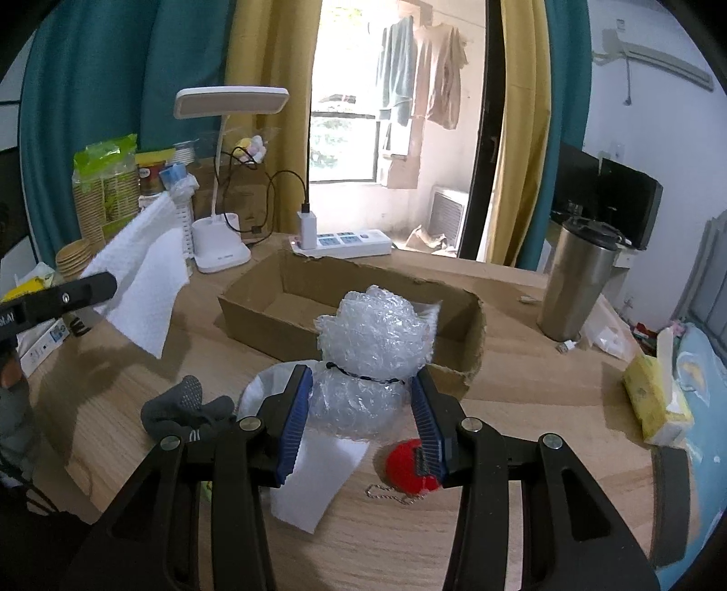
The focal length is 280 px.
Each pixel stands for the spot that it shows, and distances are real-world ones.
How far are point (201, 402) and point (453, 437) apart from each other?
9.68 inches

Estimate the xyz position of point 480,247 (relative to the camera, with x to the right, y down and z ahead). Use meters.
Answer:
(0.612, -0.250, 1.303)

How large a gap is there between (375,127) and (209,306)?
92.39 inches

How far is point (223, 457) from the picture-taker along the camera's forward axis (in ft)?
0.197

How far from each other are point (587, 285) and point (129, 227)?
1.518 ft

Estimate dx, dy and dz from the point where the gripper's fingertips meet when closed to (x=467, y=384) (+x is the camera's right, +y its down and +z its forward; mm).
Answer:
(80, 29, 64)

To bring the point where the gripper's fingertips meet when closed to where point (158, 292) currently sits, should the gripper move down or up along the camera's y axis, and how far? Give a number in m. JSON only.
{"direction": "up", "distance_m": 0.039}

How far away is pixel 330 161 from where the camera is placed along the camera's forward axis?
2213 millimetres

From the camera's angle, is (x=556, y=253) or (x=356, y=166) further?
(x=356, y=166)

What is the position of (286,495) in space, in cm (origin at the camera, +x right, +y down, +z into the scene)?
(-4.6, 12.4, 13.9)

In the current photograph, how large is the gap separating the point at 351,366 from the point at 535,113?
107.9 cm

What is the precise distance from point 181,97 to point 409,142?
7.776 feet

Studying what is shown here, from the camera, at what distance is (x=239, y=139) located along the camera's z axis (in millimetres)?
472

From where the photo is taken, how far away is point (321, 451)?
6.23 inches

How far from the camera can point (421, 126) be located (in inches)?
82.69

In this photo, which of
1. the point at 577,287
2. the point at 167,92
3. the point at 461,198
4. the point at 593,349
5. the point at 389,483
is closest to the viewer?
the point at 389,483

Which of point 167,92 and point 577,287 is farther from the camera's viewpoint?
point 167,92

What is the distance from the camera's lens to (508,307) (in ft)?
1.290

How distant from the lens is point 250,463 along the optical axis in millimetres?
63

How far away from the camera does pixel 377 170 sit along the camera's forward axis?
2.354 m

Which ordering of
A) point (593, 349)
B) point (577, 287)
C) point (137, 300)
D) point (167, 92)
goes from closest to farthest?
1. point (137, 300)
2. point (577, 287)
3. point (593, 349)
4. point (167, 92)

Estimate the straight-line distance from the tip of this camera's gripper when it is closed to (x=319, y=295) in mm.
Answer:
248

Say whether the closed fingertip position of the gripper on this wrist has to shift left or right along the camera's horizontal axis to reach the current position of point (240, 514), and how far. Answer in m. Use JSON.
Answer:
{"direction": "left", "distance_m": 0.027}

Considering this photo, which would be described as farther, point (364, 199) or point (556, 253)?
point (364, 199)

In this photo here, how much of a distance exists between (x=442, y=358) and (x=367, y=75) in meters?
2.052

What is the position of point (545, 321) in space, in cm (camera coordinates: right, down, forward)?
(26.5, 3.4, 33.5)

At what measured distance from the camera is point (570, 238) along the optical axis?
269mm
